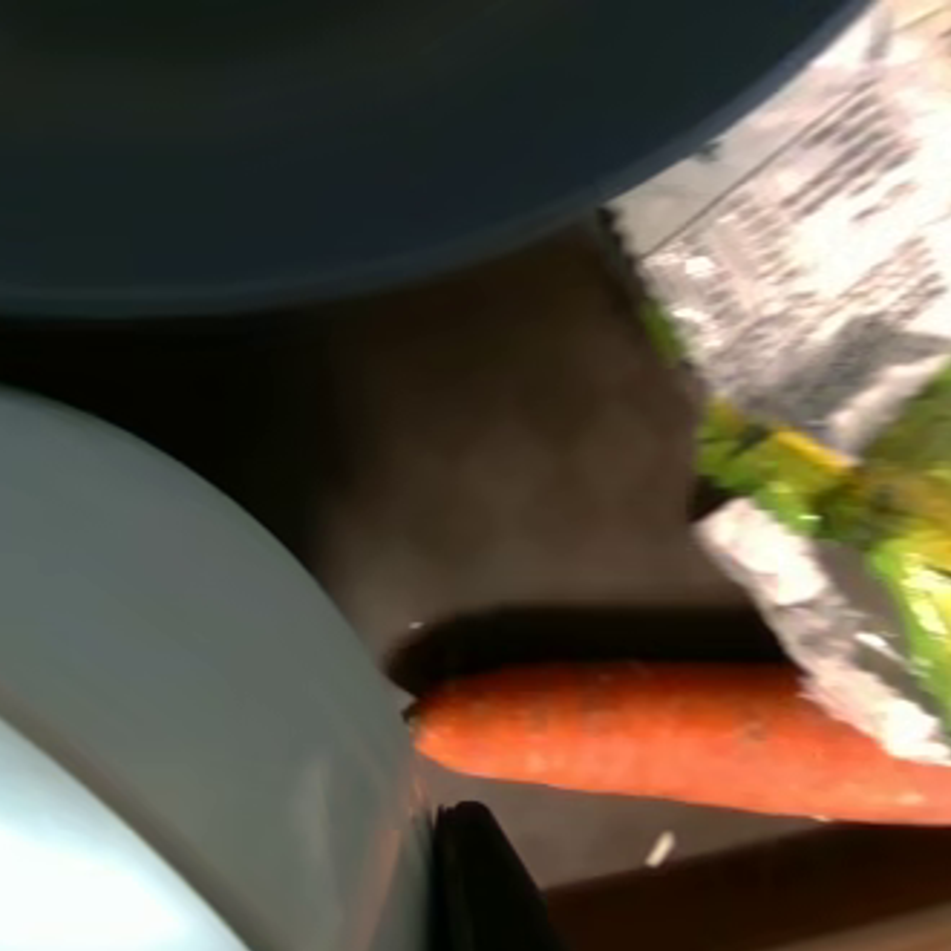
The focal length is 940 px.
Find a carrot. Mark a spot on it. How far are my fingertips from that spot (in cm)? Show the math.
Where the fingertips would meet: pixel (407, 851), depth ≈ 9.5 cm
Carrot: pixel (693, 733), depth ≈ 13.9 cm
Forward = object depth - fingertip depth = 13.9 - 9.5 = 4.4 cm
Right of the fingertips ≈ 4.2 cm
Down from the fingertips ≈ -0.2 cm
Distance = √(forward² + right² + down²) = √(4.4² + 4.2² + (-0.2)²) = 6.1 cm
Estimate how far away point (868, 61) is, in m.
0.116
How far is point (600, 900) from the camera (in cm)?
16.5
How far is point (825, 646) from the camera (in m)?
0.137
